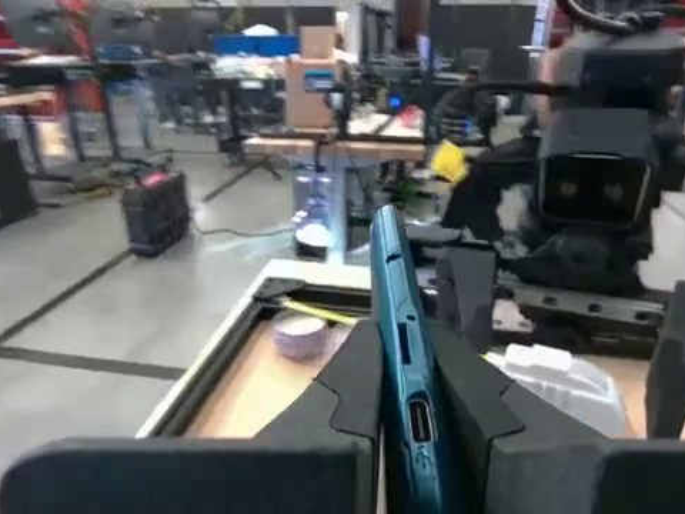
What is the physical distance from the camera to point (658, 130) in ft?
0.692

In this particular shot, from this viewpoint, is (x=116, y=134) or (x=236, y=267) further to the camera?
(x=116, y=134)

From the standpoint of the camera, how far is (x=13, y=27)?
3.241 m

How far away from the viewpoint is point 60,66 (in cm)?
348.2

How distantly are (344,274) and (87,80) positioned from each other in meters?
3.982

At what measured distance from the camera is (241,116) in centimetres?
425.2

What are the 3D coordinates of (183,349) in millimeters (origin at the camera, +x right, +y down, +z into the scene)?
(-635, 369, 1857)

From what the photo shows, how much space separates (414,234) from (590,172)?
0.290 feet

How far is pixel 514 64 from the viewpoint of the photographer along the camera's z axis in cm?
393.7

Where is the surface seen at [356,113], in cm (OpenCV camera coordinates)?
(6.6, -67.8, 219.1)

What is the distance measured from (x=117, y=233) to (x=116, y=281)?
27.63 inches

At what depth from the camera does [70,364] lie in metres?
1.762

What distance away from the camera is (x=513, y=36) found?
3.894 meters

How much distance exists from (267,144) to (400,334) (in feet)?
6.411

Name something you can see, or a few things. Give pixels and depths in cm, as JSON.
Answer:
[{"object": "teal slab", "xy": [397, 329], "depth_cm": 8.6}]

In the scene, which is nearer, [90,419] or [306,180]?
[90,419]

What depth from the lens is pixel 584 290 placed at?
22.9 centimetres

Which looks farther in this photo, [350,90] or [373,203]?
[373,203]
